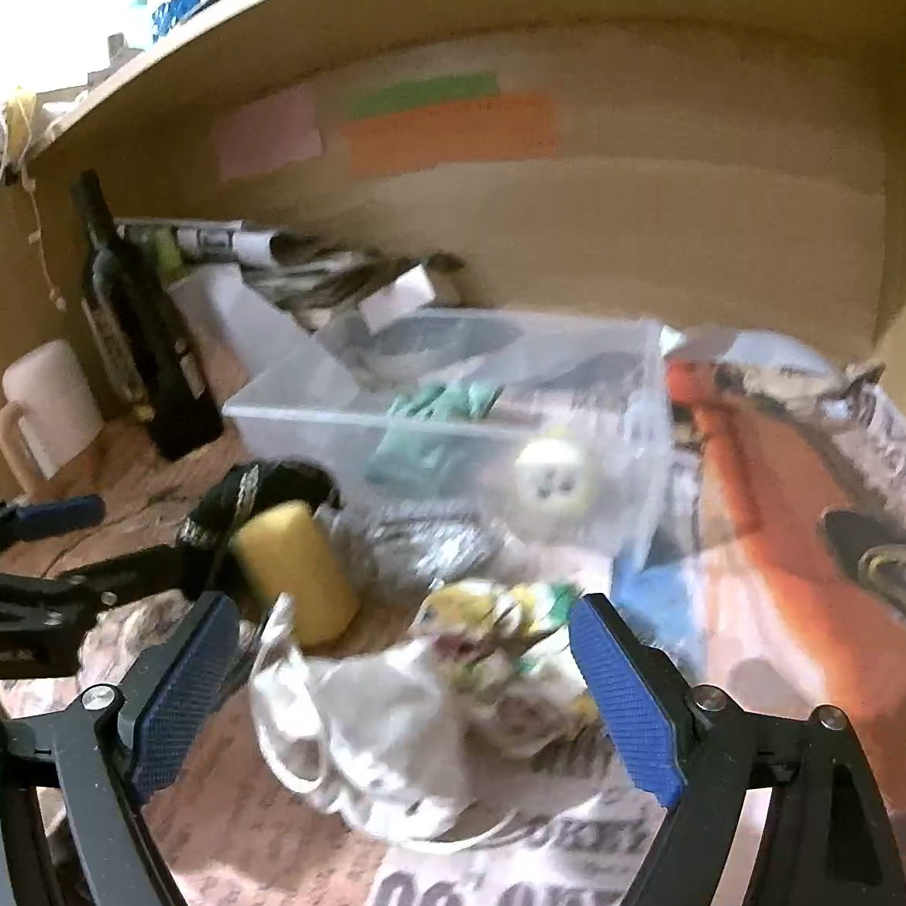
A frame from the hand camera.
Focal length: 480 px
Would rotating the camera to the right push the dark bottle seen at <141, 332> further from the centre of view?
Yes.
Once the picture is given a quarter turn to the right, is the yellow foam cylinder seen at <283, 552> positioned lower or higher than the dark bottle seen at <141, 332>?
Lower.
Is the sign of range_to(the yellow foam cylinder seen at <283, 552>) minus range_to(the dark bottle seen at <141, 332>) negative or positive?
Negative.
